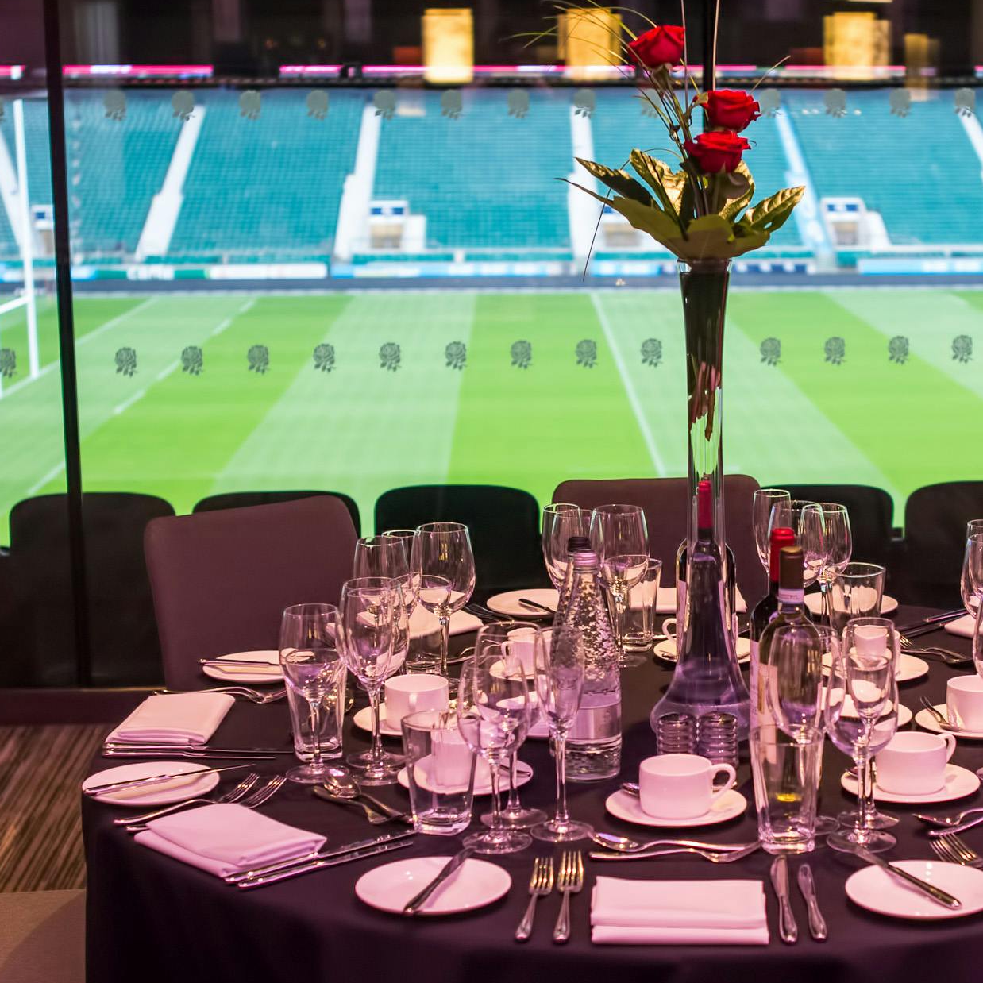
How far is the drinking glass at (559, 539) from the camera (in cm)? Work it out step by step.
Opposite edges: (560, 502), (560, 593)
Actual span ≈ 16.1 cm
Apparent span = 593 − 502 = 91 px
Focal length ≈ 1850 px
Depth = focal length × actual span / apparent span = 1850 × 16.1 / 91 = 327.3 cm
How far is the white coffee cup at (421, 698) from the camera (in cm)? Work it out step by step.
Opposite edges: (383, 698), (451, 698)
Actual span ≈ 9.3 cm
Apparent span = 451 − 383 = 68 px
Depth = focal length × actual span / apparent span = 1850 × 9.3 / 68 = 253.0 cm
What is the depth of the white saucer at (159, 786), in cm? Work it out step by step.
Opposite edges: (83, 789), (218, 778)
Actual span ≈ 18.9 cm
Apparent span = √((218 − 83)² + (789 − 778)²) = 135 px
Depth = focal length × actual span / apparent span = 1850 × 18.9 / 135 = 259.0 cm
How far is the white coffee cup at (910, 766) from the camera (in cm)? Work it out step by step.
Opposite edges: (876, 759), (950, 758)
Actual span ≈ 10.0 cm
Apparent span = √((950 − 876)² + (759 − 758)²) = 74 px
Depth = focal length × actual span / apparent span = 1850 × 10.0 / 74 = 250.0 cm
